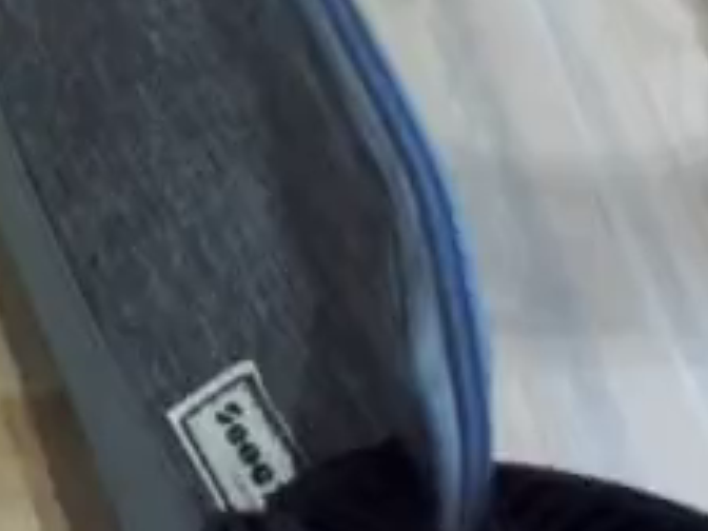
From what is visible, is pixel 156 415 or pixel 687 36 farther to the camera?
pixel 687 36

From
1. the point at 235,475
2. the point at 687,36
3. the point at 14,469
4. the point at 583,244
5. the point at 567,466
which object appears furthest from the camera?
the point at 687,36

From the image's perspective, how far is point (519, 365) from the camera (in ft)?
1.093

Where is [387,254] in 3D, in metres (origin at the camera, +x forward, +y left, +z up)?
(0.192, -0.005, 0.002)

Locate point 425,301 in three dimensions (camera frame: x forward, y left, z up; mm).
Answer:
(188, -11, -6)

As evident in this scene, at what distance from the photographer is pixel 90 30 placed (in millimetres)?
225

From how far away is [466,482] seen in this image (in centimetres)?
17.7

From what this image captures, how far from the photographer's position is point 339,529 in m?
0.166

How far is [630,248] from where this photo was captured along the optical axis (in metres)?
0.380

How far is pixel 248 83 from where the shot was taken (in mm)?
210

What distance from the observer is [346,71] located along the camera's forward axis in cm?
20.0

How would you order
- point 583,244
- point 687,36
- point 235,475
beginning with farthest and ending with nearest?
1. point 687,36
2. point 583,244
3. point 235,475

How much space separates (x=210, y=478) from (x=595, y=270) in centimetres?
19.3

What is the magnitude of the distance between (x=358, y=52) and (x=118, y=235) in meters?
0.057

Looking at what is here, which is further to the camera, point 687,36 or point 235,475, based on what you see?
point 687,36

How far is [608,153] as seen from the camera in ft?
1.313

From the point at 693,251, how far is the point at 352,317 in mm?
223

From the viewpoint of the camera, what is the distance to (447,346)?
7.31 inches

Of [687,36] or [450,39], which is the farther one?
[687,36]

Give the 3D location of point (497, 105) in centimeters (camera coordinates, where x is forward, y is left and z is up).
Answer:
(39.0, -4.5, 5.1)

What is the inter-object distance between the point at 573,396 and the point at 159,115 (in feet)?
0.548

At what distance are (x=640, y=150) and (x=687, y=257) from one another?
0.137ft

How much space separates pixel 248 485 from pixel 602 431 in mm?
158
